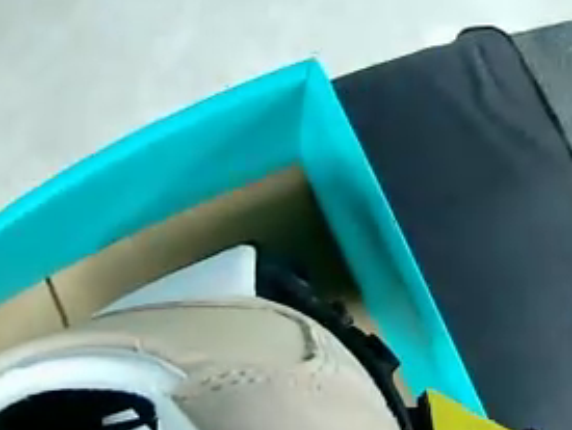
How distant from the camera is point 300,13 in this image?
1135 millimetres

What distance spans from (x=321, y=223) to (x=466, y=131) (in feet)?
0.441

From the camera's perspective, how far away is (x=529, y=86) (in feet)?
1.038

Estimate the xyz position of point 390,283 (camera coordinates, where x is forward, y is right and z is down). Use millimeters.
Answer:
(194, 47, 32)

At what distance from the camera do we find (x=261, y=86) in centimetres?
16.7

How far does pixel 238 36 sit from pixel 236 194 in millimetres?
959

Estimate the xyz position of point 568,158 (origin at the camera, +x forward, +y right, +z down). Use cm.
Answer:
(31.0, 23.5, -5.1)

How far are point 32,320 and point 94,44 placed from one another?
1076 millimetres

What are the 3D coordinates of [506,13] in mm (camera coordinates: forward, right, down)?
(1141, 655, -653)

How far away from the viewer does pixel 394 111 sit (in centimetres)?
31.3

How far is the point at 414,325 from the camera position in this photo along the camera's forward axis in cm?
18.5

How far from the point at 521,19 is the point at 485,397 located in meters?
1.284

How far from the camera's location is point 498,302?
0.298 meters

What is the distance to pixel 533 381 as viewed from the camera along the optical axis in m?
0.291

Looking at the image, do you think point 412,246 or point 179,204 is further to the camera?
point 412,246

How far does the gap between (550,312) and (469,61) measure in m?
0.219

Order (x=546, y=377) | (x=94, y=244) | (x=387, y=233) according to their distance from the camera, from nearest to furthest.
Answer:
(x=387, y=233) → (x=94, y=244) → (x=546, y=377)

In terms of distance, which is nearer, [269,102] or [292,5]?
[269,102]

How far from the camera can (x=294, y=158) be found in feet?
0.943

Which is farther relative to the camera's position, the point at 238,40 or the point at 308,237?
the point at 238,40

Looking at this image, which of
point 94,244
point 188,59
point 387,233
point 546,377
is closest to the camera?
point 387,233

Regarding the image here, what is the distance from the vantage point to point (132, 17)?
1.132m

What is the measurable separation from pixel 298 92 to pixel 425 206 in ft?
0.536
